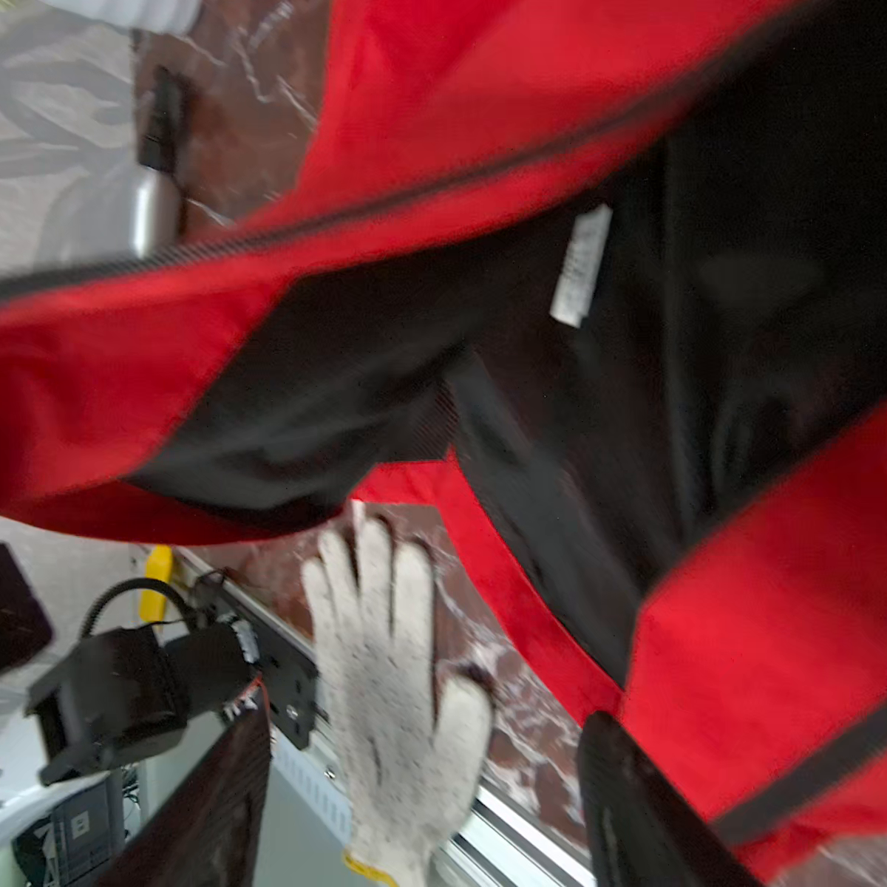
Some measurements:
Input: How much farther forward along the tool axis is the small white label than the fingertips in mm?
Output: 141 mm
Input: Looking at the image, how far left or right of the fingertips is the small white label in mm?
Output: Right by 66 mm
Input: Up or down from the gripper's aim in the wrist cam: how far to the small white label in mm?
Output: Up by 61 mm
